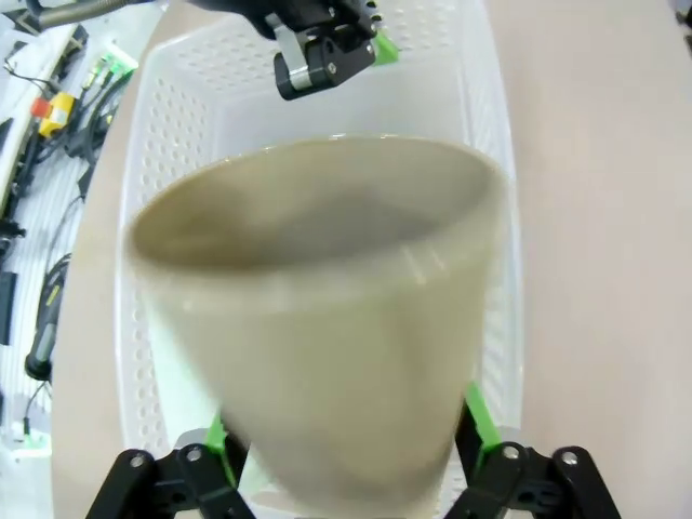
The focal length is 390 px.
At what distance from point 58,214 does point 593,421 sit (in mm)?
809

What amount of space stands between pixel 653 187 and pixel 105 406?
1.540 feet

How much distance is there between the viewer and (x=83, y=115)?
0.557m

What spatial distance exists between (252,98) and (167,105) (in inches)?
3.32

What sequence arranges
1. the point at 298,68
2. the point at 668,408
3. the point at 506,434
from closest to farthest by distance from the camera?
1. the point at 506,434
2. the point at 298,68
3. the point at 668,408

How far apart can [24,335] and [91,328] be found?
448 millimetres

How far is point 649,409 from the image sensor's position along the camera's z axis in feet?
0.600

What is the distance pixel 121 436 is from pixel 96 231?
0.648 feet

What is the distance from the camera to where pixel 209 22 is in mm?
353

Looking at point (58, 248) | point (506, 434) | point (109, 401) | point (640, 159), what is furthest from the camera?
point (58, 248)

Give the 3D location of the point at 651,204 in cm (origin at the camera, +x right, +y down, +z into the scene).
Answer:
(20.0, -4.4, 20.4)

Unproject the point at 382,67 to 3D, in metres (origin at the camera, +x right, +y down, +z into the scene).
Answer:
(0.025, -0.157, 0.275)

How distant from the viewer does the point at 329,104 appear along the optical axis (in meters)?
0.281

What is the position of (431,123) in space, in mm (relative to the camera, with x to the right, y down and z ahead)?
(57, -102, 256)

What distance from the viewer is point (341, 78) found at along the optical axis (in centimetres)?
15.7

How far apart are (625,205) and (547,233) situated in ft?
0.201

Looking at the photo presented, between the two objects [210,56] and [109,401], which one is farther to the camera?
[109,401]

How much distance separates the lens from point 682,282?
190 millimetres

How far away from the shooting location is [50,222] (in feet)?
1.916

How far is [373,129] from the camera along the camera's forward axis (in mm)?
267

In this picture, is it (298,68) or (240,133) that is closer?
(298,68)

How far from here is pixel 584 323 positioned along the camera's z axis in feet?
0.676

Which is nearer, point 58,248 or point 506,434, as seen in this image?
point 506,434
